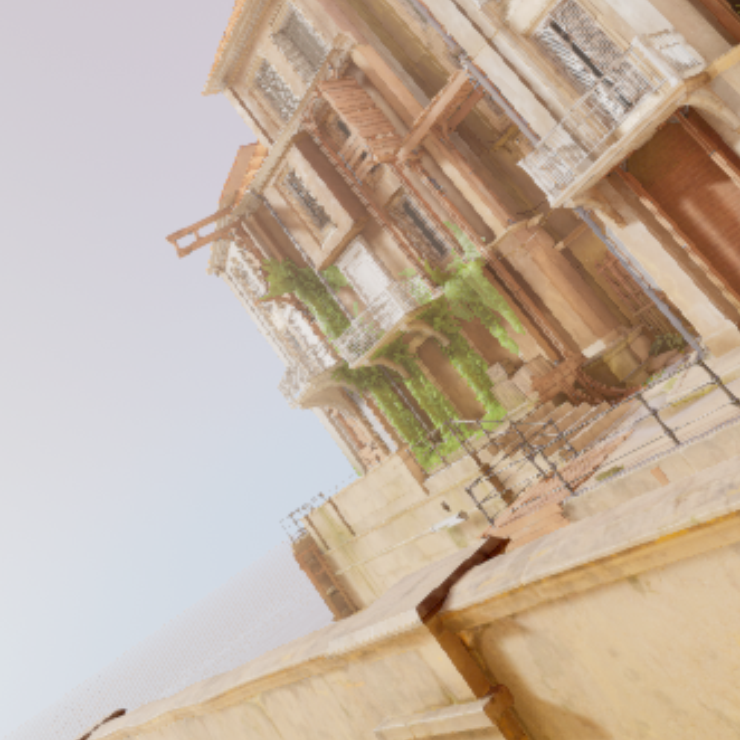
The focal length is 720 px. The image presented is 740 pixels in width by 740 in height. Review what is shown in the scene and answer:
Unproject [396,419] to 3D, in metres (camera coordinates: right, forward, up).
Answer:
(0.85, 27.53, -1.86)

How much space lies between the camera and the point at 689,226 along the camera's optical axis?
15798mm

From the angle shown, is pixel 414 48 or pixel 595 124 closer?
pixel 595 124

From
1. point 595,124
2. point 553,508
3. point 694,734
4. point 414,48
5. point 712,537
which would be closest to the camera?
point 712,537

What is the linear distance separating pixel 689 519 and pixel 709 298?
15281mm

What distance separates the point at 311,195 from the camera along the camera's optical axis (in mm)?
26387

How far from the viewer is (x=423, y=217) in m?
24.3

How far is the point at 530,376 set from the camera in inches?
804

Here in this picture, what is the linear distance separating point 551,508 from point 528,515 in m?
0.50

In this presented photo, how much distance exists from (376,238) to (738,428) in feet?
55.3

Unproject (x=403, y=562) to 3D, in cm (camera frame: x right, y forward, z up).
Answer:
(92, 2303, -609)

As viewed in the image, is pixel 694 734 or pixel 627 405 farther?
pixel 627 405

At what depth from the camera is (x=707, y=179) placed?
1524 cm

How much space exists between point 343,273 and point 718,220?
14.0 meters

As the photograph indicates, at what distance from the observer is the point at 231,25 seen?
25.8 meters

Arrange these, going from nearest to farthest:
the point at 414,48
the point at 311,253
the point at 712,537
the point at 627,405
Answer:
the point at 712,537 → the point at 627,405 → the point at 414,48 → the point at 311,253

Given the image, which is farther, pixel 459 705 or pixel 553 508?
pixel 553 508

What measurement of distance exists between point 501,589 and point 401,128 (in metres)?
23.0

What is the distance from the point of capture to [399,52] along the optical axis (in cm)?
2435

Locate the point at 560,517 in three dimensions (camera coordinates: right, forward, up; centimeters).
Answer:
(313, 1283, -252)

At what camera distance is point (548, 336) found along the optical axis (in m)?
22.7

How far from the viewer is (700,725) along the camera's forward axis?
2.02 m

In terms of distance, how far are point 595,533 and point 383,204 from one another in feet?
78.3
